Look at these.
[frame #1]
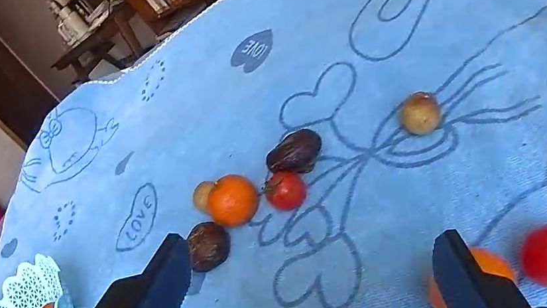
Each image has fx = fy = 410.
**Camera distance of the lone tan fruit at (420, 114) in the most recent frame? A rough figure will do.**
10 inches.

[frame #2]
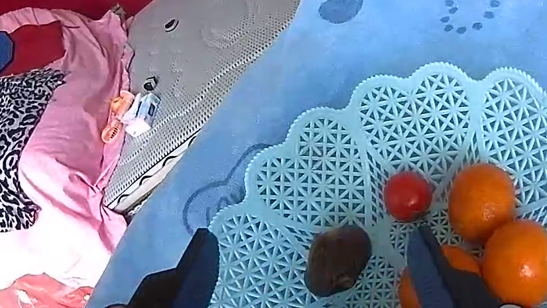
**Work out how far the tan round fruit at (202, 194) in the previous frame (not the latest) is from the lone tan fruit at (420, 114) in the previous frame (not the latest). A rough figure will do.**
7 inches.

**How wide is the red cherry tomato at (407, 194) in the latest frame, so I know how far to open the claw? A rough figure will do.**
1 inch.

